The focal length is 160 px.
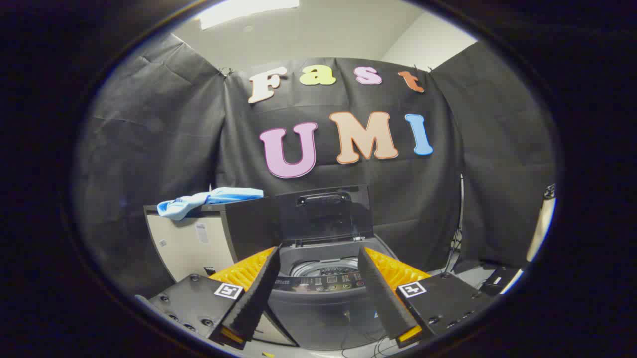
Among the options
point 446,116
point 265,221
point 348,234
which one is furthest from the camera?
point 446,116

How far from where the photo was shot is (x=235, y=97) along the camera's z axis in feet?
2.625

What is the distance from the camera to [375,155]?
2.568 feet

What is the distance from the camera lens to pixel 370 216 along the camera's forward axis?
577mm

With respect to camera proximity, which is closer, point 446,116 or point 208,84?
point 208,84

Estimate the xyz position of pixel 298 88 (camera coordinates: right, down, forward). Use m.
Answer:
(-0.138, -0.660, 0.800)

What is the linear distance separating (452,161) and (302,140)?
927 mm

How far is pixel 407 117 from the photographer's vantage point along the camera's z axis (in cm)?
78.8

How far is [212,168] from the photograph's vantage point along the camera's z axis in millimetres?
752

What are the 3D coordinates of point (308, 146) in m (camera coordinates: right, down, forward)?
(-0.066, -0.224, 0.791)

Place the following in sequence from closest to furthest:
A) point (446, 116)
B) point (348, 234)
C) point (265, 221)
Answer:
point (265, 221) < point (348, 234) < point (446, 116)

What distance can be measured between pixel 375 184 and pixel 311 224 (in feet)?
1.338

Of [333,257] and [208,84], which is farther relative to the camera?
[208,84]

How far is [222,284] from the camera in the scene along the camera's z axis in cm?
6.1

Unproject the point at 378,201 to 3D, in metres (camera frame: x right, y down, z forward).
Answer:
(0.289, 0.094, 0.791)

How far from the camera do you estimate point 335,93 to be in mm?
796

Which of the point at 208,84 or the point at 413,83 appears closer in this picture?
the point at 208,84

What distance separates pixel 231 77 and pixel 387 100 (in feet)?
3.682

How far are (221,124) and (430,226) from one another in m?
1.414

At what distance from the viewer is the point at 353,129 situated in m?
0.781

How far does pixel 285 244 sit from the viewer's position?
56.3 centimetres

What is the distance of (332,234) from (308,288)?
290 mm

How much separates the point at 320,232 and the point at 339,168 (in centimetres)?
37.6
